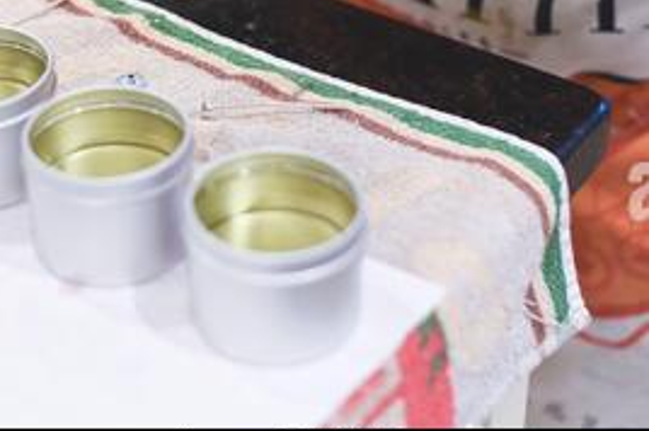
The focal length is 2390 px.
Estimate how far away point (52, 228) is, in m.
1.02
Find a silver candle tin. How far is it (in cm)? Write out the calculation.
Position in the image: (274, 255)
Edges: (272, 151), (277, 364)
Apparent span = sqrt((277 - 272)^2 + (364 - 151)^2) = 213 px
Physical span: about 8.8 cm
Depth = focal length * physical span / apparent span = 2390 * 8.8 / 213 = 98.7 cm
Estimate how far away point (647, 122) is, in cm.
135.0
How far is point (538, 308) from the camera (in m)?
1.10
